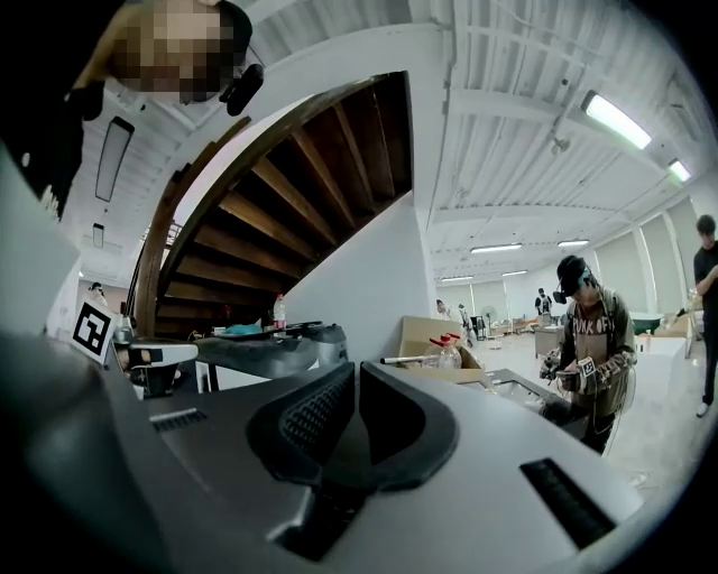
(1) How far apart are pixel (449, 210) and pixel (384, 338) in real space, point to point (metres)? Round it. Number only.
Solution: 2.1
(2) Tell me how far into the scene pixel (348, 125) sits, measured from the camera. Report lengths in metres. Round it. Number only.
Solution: 0.9
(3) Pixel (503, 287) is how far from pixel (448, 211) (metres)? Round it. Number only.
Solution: 4.0
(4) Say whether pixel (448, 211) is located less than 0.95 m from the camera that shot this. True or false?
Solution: false
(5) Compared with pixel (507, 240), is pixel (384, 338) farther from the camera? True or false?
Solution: false
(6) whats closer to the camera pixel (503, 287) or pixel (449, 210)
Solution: pixel (449, 210)
